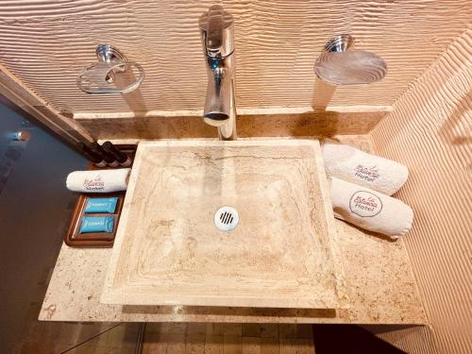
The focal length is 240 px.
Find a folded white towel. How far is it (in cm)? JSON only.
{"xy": [362, 168], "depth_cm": 48.2}
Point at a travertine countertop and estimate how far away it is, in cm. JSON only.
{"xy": [362, 277], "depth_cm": 45.7}
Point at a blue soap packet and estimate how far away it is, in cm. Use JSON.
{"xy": [97, 224], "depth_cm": 48.4}
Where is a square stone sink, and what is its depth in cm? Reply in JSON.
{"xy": [237, 255], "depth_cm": 46.0}
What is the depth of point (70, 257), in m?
0.489
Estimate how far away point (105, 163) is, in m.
0.544
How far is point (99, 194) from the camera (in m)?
0.519
